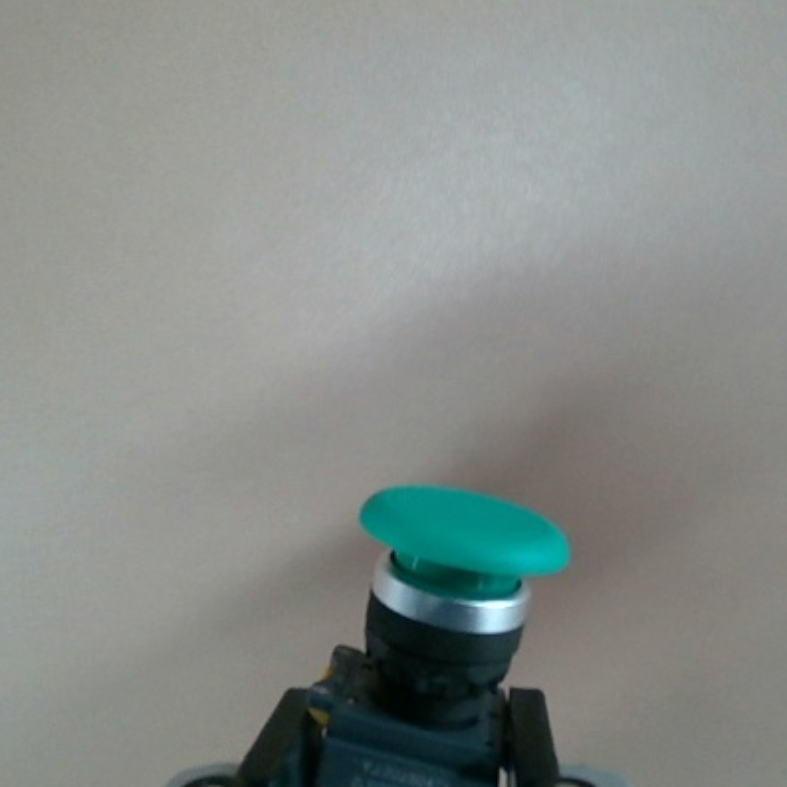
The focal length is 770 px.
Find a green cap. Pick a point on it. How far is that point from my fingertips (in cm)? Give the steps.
Where the fingertips would meet: at (416, 736), depth ~ 16.4 cm
Green cap: at (468, 544), depth ~ 13.3 cm
Forward = object depth - fingertip depth = 13.3 - 16.4 = -3.1 cm
Right of the fingertips ~ 1.1 cm
Down from the fingertips ~ -4.5 cm
Total distance = sqrt(forward**2 + right**2 + down**2) = sqrt((-3.1)**2 + 1.1**2 + (-4.5)**2) = 5.6 cm
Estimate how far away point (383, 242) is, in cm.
30.4
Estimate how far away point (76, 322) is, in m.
0.313
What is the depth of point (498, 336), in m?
0.310
